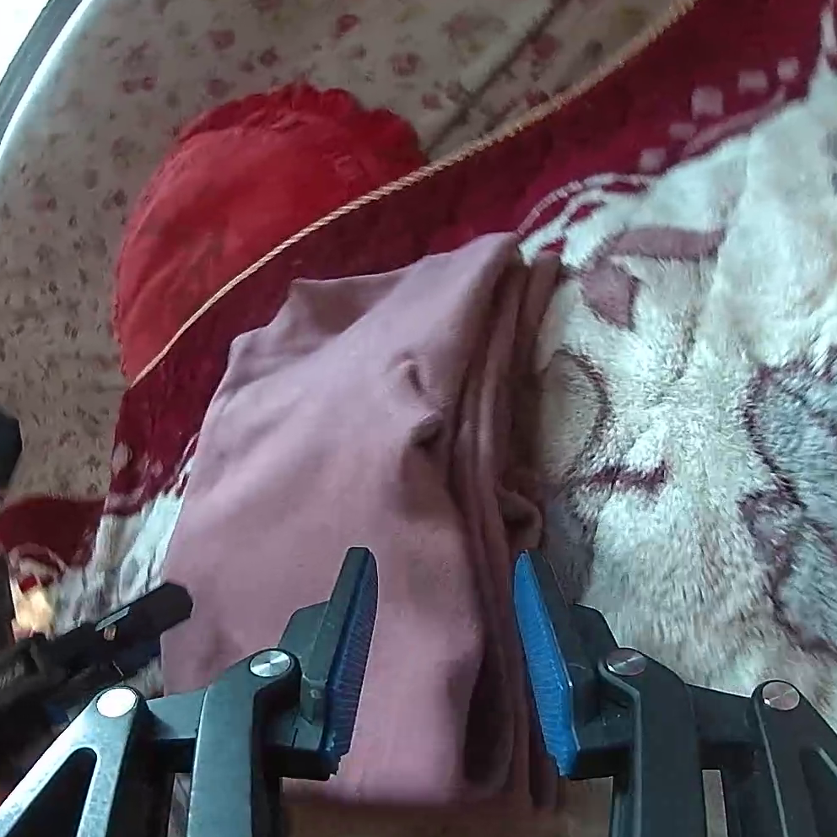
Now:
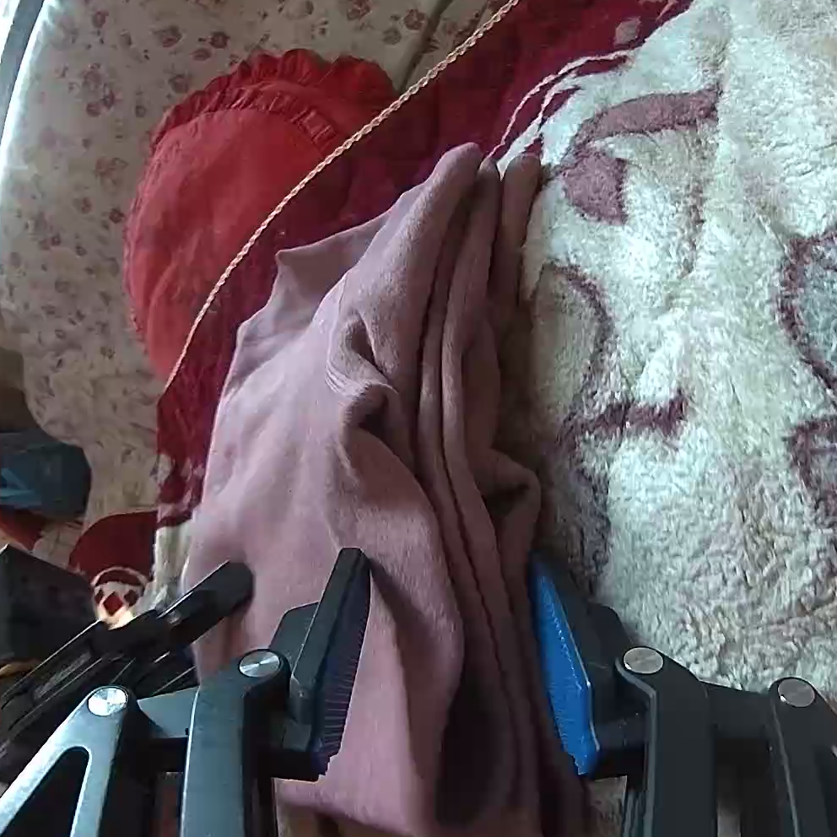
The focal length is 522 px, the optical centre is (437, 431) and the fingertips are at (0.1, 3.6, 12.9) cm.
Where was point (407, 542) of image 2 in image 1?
[433, 552]
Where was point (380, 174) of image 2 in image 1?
[400, 231]
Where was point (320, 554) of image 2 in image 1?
[326, 559]
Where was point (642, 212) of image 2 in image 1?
[647, 324]
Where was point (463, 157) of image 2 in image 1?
[506, 242]
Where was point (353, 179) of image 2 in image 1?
[374, 228]
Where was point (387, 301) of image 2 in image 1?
[445, 350]
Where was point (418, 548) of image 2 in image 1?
[445, 558]
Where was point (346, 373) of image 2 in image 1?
[402, 402]
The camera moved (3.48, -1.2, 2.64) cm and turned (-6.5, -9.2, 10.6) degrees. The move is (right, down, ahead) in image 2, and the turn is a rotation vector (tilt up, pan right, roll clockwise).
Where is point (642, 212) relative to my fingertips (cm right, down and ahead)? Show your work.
Match in image 1: (647, 324)
Lens distortion: large, but it mostly cancels out here
With the camera's turn undone = (647, 324) rotated by (6.5, 9.2, -10.6) degrees = (729, 199)
Disparity in x = 729 - 642 = 87 px
Pixels from centre = 729 - 437 = 292 px
Depth = (focal length * move right - pixels from centre * move ahead) / disparity = (522 * 3.48 - 292 * 2.64) / 87 = (1816.56 - 770.88) / 87 = 1045.68 / 87 = 12.0 cm
Right of the camera ≈ 5.4 cm
Down from the camera ≈ -5.8 cm
Offset = (right, down, depth) - fingertips = (5.4, -5.8, 12.0) - (0.1, 3.6, 12.9) = (5.3, -9.4, -0.9) cm
Would the fingertips close on that exact spot? no
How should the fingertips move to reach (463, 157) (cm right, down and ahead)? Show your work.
Match in image 1: (506, 242)
Lens distortion: large, but it mostly cancels out here
With the camera's turn undone = (506, 242) rotated by (6.5, 9.2, -10.6) degrees = (554, 146)
Disparity in x = 554 - 463 = 91 px
Pixels from centre = 554 - 437 = 117 px
Depth = (focal length * move right - pixels from centre * move ahead) / disparity = (522 * 3.48 - 117 * 2.64) / 91 = (1816.56 - 308.88) / 91 = 1507.68 / 91 = 16.6 cm
Right of the camera ≈ 0.9 cm
Down from the camera ≈ -9.7 cm
Offset = (right, down, depth) - fingertips = (0.9, -9.7, 16.6) - (0.1, 3.6, 12.9) = (0.8, -13.3, 3.7) cm
Would the fingertips close on that exact spot? no
